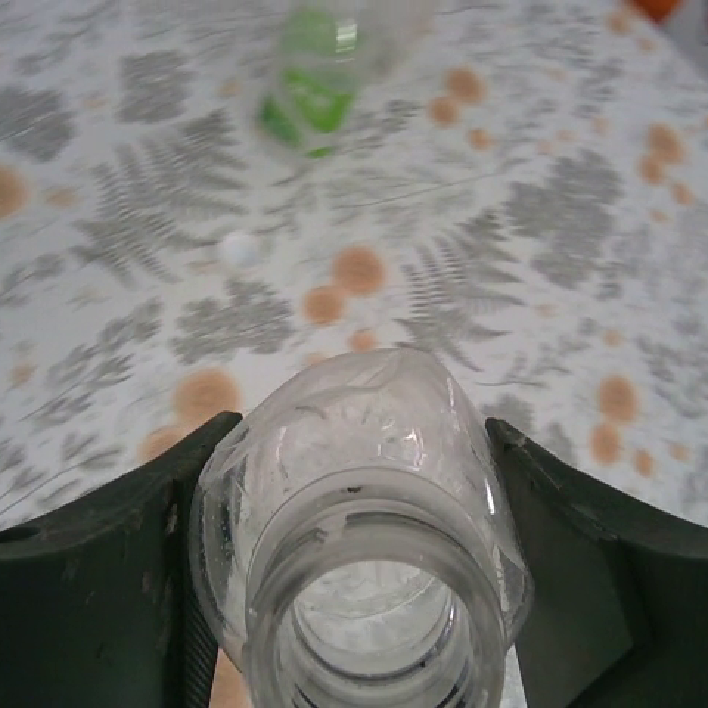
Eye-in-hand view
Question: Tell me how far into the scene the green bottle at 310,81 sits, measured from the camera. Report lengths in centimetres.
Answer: Looks like 35.5 centimetres.

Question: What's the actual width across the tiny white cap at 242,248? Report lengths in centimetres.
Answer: About 3.0 centimetres across.

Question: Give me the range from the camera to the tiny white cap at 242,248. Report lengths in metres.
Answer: That's 0.413 metres.

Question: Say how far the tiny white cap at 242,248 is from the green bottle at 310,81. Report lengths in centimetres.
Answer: It's about 12.1 centimetres.

